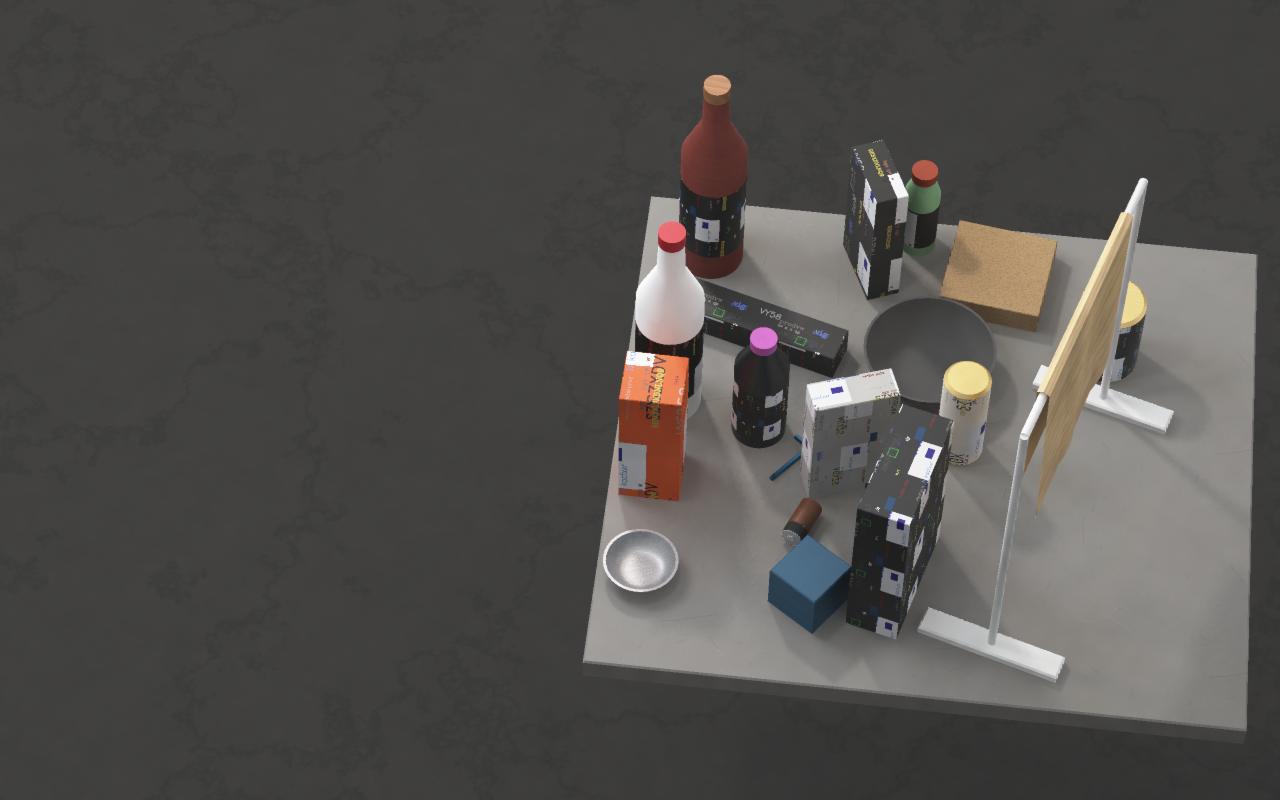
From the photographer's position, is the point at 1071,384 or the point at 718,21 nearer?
the point at 1071,384

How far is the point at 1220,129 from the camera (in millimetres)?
5374

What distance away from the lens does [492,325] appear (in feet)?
16.905

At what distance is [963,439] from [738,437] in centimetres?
25.6

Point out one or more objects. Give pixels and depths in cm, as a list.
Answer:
- box (789,326): 425.4 cm
- bottle (760,391): 411.0 cm

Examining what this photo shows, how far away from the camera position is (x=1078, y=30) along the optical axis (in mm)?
5484

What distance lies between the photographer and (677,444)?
406.4cm

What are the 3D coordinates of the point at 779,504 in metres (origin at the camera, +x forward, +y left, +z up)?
(4.153, -0.156, -0.117)

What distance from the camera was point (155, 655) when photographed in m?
4.831

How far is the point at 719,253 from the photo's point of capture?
4.302 metres

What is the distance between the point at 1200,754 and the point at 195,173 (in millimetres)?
1653

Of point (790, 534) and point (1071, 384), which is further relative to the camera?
point (790, 534)

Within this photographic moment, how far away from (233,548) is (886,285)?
3.554 ft

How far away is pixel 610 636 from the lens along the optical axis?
404.8cm

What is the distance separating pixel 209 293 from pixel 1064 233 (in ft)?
3.956

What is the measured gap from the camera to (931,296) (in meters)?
4.267

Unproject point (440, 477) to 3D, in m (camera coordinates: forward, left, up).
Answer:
(5.001, 0.268, -0.104)

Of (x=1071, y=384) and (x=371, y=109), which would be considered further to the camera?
(x=371, y=109)
